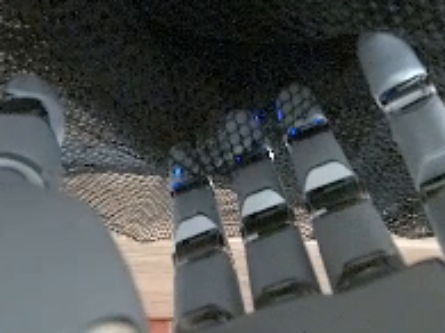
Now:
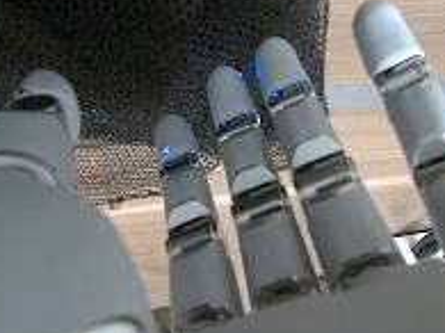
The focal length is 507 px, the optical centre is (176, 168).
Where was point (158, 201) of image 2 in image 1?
hidden
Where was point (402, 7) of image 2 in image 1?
out of view
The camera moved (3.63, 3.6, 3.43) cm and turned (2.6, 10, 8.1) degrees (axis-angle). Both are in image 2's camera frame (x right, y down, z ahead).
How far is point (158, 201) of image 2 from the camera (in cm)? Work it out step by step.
In image 1: hidden, so can't triangulate
Estimated depth ≈ 35.5 cm
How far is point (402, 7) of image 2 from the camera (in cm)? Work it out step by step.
In image 1: out of view, so can't triangulate
Estimated depth ≈ 27.4 cm
